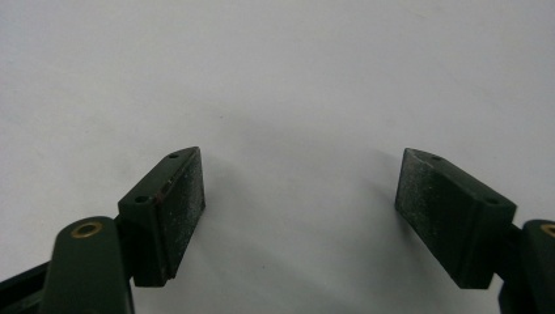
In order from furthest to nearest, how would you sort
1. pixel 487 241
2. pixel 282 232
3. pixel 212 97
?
pixel 212 97 → pixel 282 232 → pixel 487 241

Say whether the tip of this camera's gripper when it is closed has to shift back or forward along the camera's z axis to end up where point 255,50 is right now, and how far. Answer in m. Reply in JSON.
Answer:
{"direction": "forward", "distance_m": 0.028}

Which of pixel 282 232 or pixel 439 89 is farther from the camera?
pixel 439 89

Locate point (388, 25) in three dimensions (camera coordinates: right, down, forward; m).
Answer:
(0.060, -0.071, 0.153)

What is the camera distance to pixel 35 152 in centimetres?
11.1

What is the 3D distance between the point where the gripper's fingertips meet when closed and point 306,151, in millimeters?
10

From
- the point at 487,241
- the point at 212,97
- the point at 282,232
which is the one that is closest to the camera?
the point at 487,241

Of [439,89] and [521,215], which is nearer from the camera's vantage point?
[521,215]

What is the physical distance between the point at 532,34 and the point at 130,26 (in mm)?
214

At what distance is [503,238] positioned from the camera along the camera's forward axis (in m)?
0.06

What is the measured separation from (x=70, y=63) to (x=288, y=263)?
0.13 metres

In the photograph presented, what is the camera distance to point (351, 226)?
0.336 feet

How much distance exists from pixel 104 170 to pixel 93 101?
0.04 metres

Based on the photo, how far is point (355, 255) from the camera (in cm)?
9.8

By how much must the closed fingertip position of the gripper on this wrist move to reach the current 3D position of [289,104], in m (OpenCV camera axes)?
(-0.003, -0.030, 0.014)

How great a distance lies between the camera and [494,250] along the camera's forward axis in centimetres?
6.3

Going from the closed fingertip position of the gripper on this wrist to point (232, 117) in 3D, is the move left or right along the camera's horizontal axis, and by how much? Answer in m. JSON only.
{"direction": "left", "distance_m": 0.028}

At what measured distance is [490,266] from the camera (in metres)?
0.06

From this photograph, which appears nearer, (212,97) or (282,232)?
(282,232)

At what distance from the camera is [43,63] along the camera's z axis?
132mm

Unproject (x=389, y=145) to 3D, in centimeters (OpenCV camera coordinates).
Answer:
(4.7, -0.5, 11.8)

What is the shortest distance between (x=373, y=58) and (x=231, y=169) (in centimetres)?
9.1

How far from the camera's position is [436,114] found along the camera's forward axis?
12.7cm

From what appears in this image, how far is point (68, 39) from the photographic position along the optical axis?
140 millimetres

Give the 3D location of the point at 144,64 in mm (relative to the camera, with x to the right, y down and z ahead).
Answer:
(-62, -43, 134)

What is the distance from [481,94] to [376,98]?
5.1 cm

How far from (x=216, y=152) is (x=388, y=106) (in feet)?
0.26
